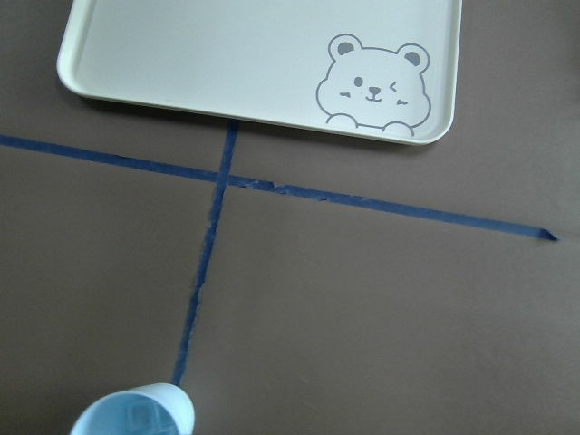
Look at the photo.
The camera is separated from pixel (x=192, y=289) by 37.4 cm.
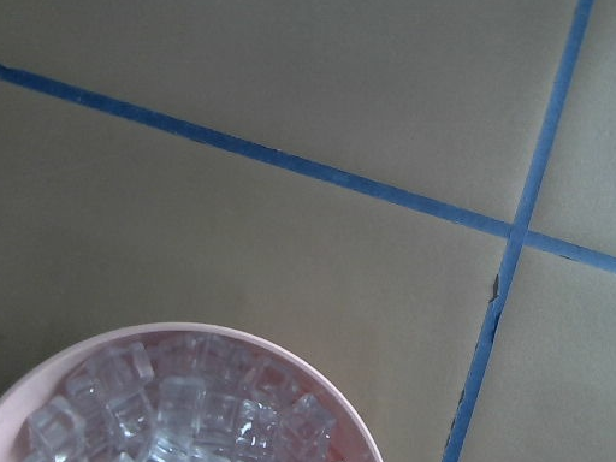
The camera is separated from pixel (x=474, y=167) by 36.0 cm.
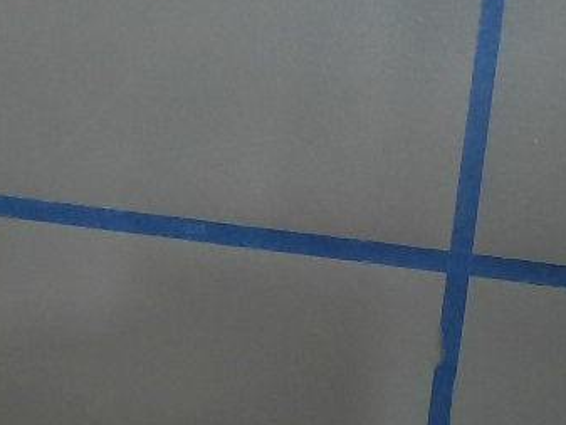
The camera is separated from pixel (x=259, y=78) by 36.3 cm.
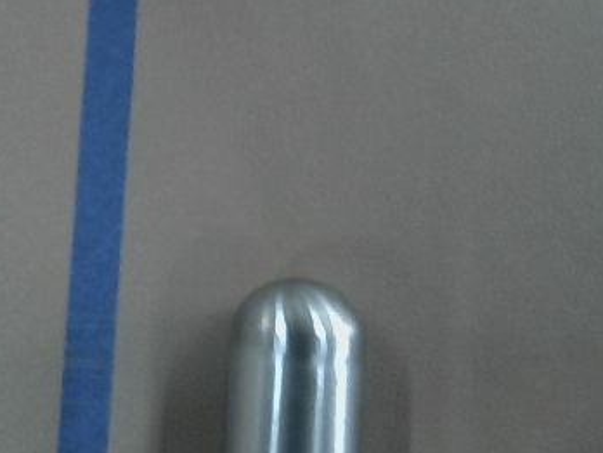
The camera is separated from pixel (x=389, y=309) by 15.9 cm.
